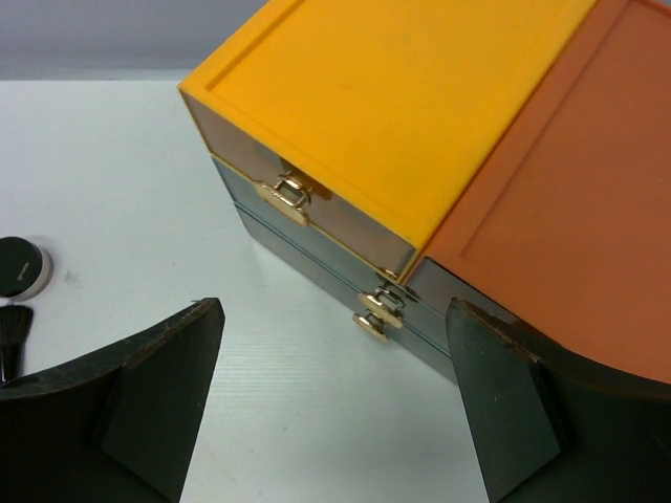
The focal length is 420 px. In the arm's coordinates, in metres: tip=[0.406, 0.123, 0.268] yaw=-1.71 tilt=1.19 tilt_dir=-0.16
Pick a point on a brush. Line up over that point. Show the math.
Brush: pixel (19, 316)
Where the gripper would land: (328, 361)
Gap right in the picture: about -0.306 m
Gap up in the picture: about 0.041 m
Picture right, in the arm's axes = (cos(yaw), sin(yaw)) = (cos(-1.71), sin(-1.71)) = (-0.139, -0.990)
Picture up, in the arm's axes = (-sin(yaw), cos(yaw)) = (0.990, -0.139)
Move = gap right * picture right + gap up * picture up = -0.306 * (-0.139, -0.990) + 0.041 * (0.990, -0.139) = (0.083, 0.297) m
Goal = tip + move = (0.406, 0.123) + (0.083, 0.297) = (0.489, 0.420) m
Length of the move = sqrt(0.083^2 + 0.297^2) = 0.308 m
Lined up to begin with (within 0.02 m)? 0.308 >= 0.02, so no
